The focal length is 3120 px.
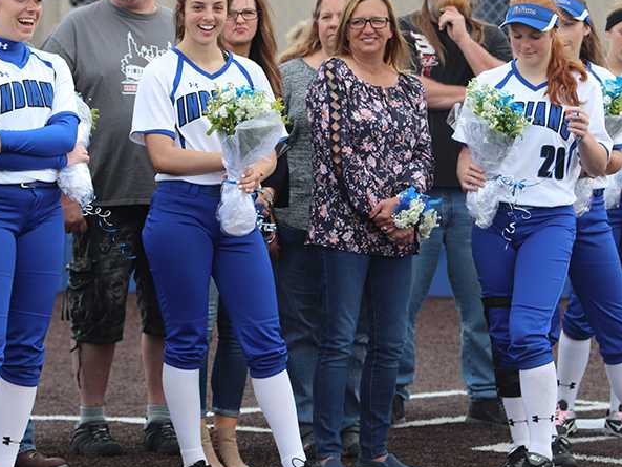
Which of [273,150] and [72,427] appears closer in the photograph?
[273,150]

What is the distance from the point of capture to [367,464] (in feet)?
42.5

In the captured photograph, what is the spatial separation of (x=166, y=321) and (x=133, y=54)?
2.12 metres

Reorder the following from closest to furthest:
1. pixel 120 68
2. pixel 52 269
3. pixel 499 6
pixel 52 269, pixel 120 68, pixel 499 6

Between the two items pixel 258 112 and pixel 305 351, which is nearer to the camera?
pixel 258 112

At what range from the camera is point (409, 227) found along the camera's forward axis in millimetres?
12546

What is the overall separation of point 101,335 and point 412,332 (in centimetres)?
231

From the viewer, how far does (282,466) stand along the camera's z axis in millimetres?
12642

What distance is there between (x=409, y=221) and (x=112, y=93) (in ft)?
6.69

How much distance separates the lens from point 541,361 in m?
12.5

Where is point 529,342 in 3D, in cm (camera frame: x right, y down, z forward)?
(87, 43, 1242)

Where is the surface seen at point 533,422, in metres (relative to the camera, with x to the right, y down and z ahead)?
(0.90, 0.76, 12.61)

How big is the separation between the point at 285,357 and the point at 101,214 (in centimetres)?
174

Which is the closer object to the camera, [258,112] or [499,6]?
[258,112]

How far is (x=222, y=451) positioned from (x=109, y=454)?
2.70 feet

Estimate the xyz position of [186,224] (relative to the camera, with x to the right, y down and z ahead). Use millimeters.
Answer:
(-476, -36, 11893)

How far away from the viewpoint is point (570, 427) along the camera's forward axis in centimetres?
1464

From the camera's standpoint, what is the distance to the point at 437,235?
51.7 feet

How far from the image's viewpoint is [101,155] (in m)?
13.9

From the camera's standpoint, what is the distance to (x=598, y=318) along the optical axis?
13.3 metres

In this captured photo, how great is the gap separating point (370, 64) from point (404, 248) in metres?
0.79

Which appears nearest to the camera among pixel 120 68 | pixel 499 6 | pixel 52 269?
pixel 52 269

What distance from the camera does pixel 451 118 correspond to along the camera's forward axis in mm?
13369
